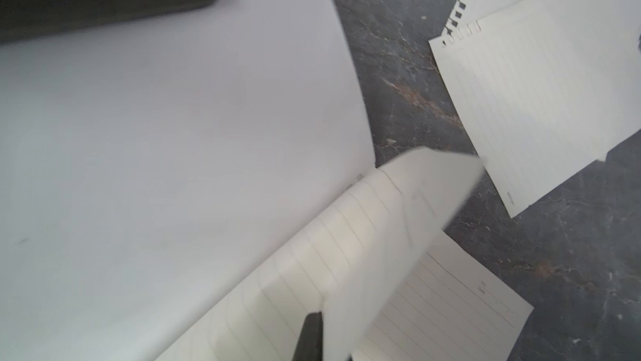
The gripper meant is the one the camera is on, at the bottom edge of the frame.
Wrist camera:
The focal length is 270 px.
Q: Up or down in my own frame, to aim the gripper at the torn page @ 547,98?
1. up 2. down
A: 1.
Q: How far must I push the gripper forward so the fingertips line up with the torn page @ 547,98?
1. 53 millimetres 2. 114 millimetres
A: 2.
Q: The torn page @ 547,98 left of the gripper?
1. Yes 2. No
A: 2.
